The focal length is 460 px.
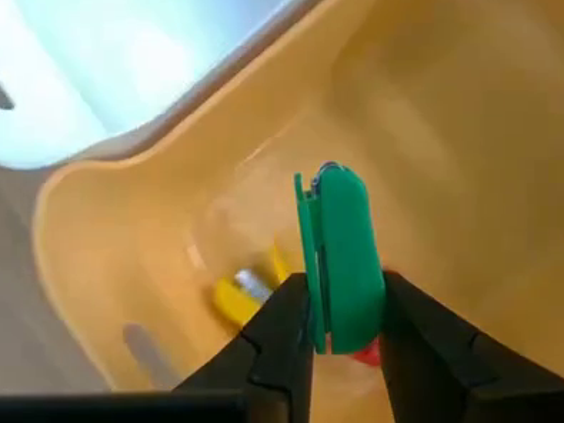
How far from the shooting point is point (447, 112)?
187 mm

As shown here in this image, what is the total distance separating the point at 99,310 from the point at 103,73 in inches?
4.80

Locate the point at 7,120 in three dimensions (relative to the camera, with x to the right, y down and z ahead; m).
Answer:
(-0.086, -0.029, 0.149)

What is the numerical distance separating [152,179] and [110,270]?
0.036m

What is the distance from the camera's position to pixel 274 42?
0.153 metres

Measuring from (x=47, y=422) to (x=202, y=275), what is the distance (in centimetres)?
16.6

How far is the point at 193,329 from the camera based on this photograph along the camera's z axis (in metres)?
0.175

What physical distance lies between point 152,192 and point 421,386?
0.129 meters

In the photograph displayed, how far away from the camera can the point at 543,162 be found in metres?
0.178

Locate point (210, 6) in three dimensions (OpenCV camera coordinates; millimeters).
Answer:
(-32, -91, 207)

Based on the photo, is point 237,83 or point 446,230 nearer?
point 237,83

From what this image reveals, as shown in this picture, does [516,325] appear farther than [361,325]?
Yes

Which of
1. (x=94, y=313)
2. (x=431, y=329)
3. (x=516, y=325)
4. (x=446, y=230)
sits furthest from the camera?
(x=446, y=230)

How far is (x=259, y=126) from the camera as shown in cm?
19.1

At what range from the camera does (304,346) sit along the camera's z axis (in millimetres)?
77

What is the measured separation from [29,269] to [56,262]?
0.363 feet

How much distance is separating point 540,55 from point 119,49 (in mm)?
182

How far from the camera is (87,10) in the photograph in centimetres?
21.8

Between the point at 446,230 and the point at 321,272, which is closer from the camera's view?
the point at 321,272

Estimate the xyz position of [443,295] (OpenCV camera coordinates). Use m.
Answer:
(0.067, 0.034, 0.187)

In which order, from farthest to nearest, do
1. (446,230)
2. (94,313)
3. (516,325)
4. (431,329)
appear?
(446,230) → (516,325) → (94,313) → (431,329)

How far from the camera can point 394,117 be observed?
0.630 ft

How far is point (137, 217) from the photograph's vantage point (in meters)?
0.171
